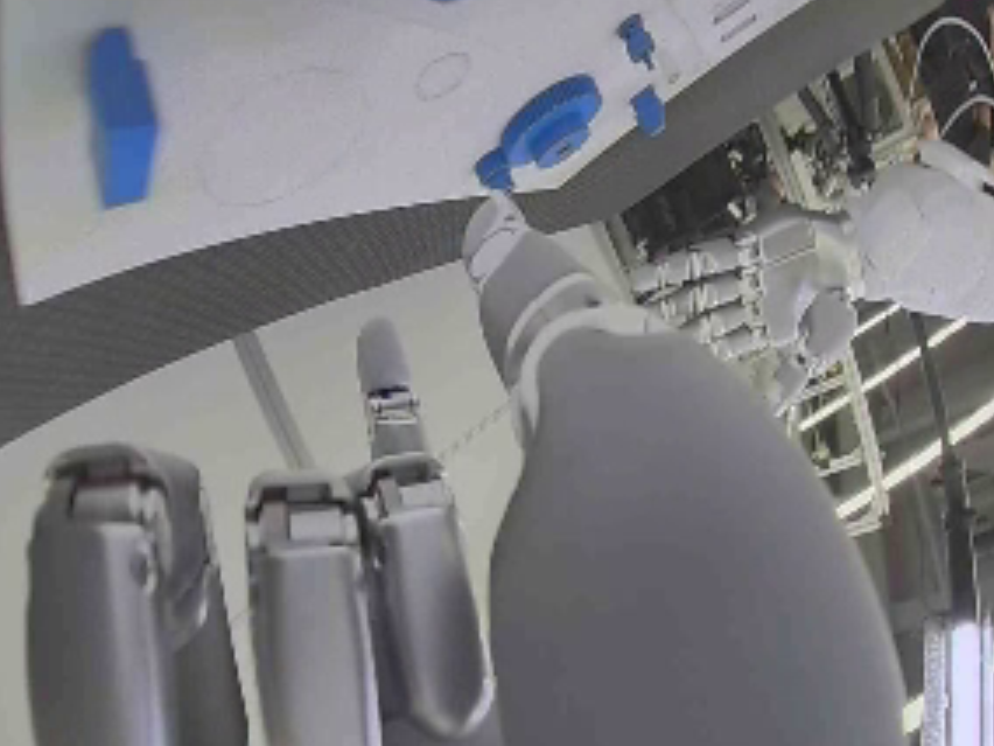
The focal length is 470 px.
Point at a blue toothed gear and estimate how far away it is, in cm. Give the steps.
Position in the image: (544, 131)
Edges: (508, 159), (597, 91)
Size in the image = √((597 − 508)² + (159 − 91)²) = 112 px
Physical size ≈ 5.9 cm
Distance = focal length × physical size ÷ size in the image = 470 × 5.9 ÷ 112 = 24.8 cm
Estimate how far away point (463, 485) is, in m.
1.205
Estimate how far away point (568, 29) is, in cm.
18.1
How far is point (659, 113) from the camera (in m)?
0.295
